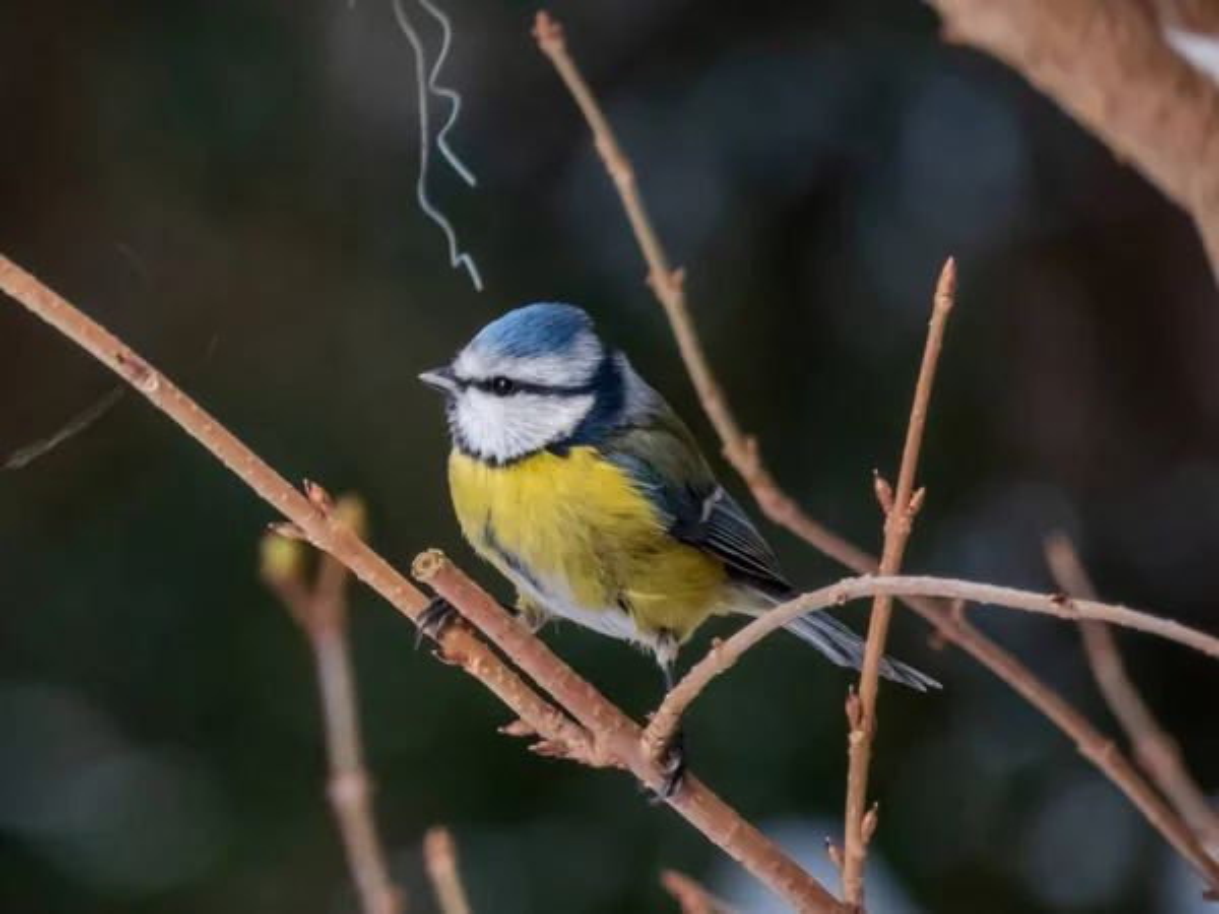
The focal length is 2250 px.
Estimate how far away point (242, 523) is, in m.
0.60
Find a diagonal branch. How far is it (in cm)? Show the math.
Location: (880, 606)
Opposite edges: (844, 898), (947, 265)
Apparent span = √((947 − 844)² + (898 − 265)²) = 641 px
Physical span ≈ 9.9 cm
Distance = focal length × physical span / apparent span = 2250 × 9.9 / 641 = 34.8 cm
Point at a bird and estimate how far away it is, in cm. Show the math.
Location: (606, 502)
Opposite edges: (460, 356), (927, 689)
Apparent span = √((927 − 460)² + (689 − 356)²) = 574 px
Physical span ≈ 11.5 cm
Distance = focal length × physical span / apparent span = 2250 × 11.5 / 574 = 45.1 cm
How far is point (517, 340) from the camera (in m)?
0.42
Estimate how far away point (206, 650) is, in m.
0.60
